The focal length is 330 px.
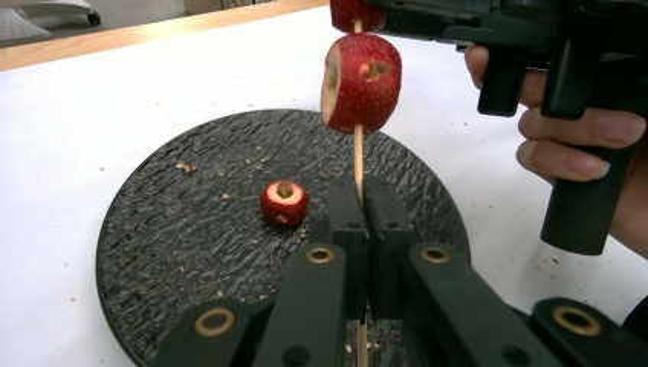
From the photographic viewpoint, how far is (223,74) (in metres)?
0.339

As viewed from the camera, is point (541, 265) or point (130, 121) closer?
point (541, 265)

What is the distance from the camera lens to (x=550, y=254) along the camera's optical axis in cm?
22.7

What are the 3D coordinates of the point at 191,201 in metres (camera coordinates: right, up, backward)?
(-0.081, -0.011, -0.205)

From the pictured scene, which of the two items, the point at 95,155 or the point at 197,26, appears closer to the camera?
the point at 95,155

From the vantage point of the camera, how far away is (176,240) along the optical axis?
0.605 ft

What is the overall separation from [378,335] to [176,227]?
12.5cm

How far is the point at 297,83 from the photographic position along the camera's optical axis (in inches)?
13.51

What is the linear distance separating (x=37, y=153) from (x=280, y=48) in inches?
10.31

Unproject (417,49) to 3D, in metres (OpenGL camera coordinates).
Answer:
(0.127, 0.178, -0.441)

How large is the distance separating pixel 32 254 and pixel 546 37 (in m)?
0.282

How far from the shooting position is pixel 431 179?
23.2 centimetres

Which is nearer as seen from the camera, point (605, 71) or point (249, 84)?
point (605, 71)

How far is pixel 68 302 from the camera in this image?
0.553ft

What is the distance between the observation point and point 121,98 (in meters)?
0.290

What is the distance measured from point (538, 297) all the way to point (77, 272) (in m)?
0.270

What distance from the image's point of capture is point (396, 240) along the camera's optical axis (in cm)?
7.6

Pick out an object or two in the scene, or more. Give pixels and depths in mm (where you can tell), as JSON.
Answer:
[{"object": "wooden skewer", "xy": [356, 164]}, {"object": "black slate plate", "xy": [152, 230], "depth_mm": 184}]
